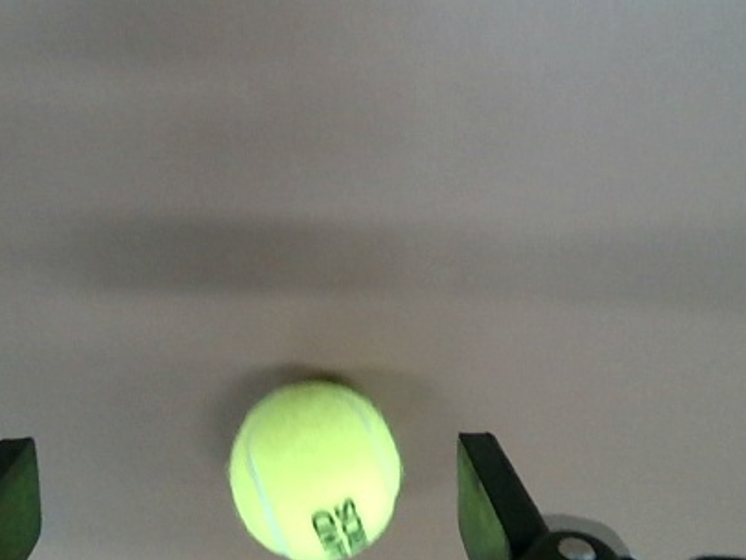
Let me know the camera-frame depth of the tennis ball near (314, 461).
From where the picture was taken, the tennis ball near (314, 461) is about 0.259 m away.

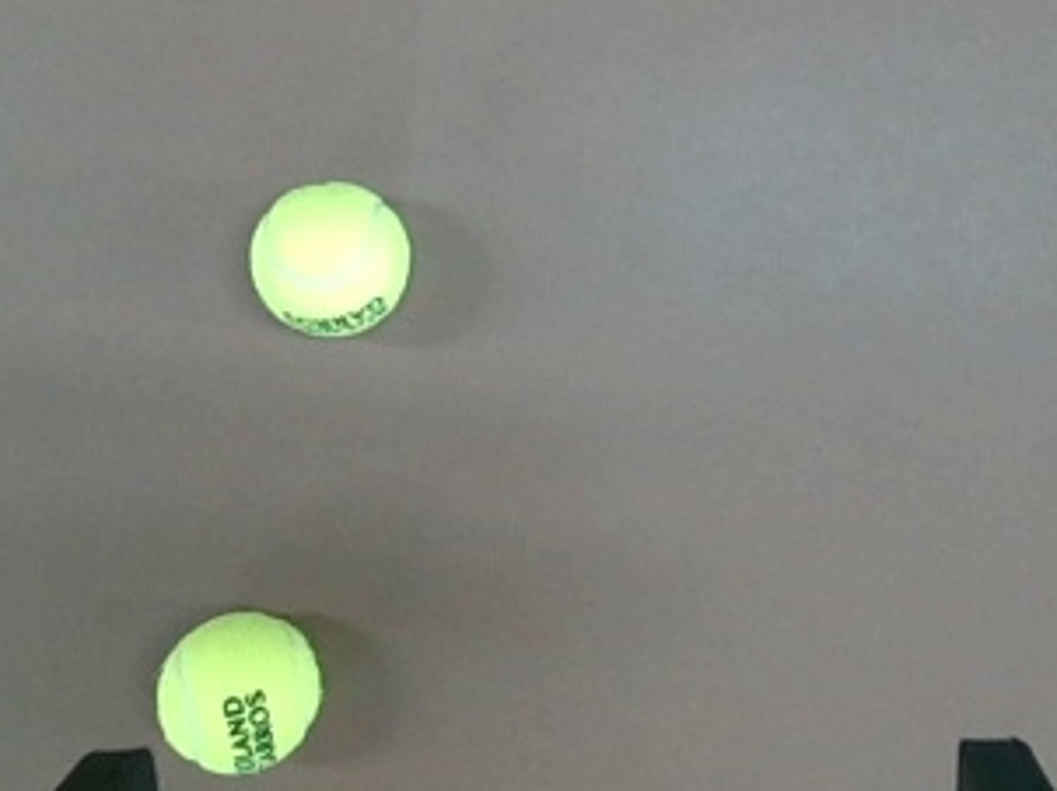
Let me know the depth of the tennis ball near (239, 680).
From where the picture was taken, the tennis ball near (239, 680) is about 0.560 m away.

